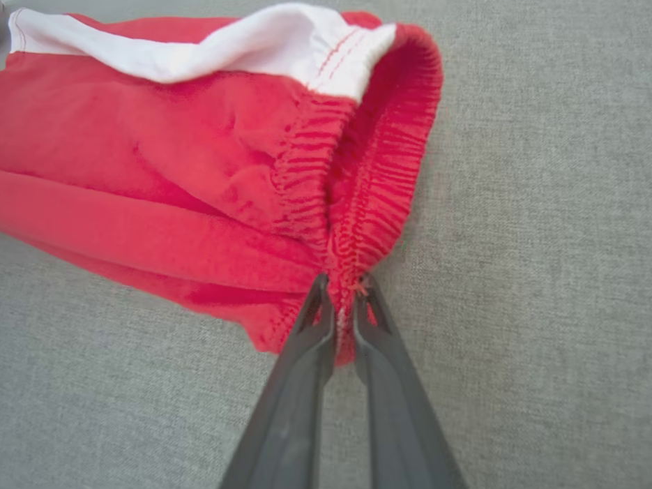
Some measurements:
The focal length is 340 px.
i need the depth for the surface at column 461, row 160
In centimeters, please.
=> 12.8
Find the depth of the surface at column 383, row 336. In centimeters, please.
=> 7.5
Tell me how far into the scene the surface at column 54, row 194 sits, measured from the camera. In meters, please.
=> 0.158
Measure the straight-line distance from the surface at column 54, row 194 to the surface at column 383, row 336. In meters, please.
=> 0.162
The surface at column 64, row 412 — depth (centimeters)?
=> 14.0
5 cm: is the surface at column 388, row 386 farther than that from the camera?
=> Yes.
